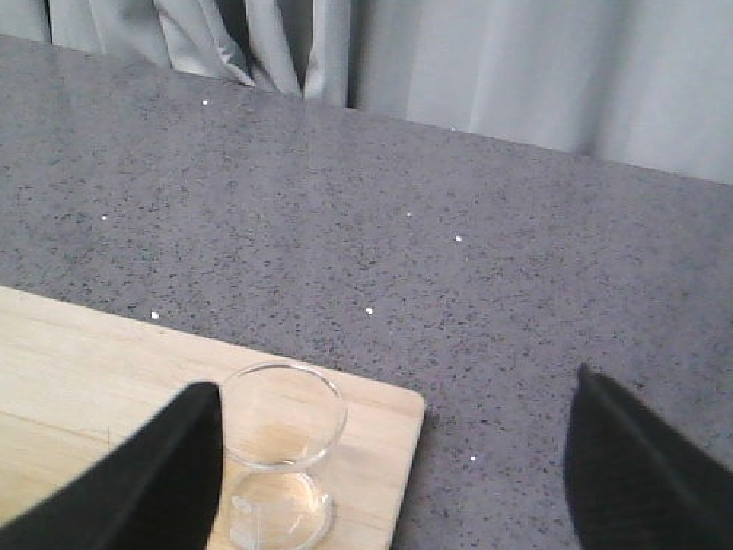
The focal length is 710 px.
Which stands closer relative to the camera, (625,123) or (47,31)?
(625,123)

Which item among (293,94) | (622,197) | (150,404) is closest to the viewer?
(150,404)

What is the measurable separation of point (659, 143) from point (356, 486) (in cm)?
43.0

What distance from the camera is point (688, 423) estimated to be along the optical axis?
1.232 ft

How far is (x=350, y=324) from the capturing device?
413 mm

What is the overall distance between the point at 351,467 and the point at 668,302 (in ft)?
0.827

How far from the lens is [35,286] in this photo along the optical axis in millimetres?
417

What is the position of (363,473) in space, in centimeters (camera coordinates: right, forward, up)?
(-0.1, 31.5, -8.5)

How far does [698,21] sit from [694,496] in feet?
1.782

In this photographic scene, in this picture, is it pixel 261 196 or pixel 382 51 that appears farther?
pixel 382 51

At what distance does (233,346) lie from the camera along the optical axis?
36.7 cm

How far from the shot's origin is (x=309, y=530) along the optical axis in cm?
29.1

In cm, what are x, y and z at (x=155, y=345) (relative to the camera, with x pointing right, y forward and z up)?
(-10.4, 36.4, -3.4)

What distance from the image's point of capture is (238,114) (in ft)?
1.991

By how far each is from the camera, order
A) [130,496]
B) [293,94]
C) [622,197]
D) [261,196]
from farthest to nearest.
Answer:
[293,94], [622,197], [261,196], [130,496]

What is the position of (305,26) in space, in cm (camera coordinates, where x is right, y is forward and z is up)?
(-5.3, 61.7, 21.6)

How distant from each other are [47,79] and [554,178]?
17.23 inches

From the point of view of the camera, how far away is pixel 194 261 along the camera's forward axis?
44.7 cm

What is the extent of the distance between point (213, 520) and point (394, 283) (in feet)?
1.131

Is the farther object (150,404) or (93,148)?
(93,148)

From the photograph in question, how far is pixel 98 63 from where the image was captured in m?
0.659

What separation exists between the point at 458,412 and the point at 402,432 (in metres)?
0.046

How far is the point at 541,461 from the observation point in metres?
0.348
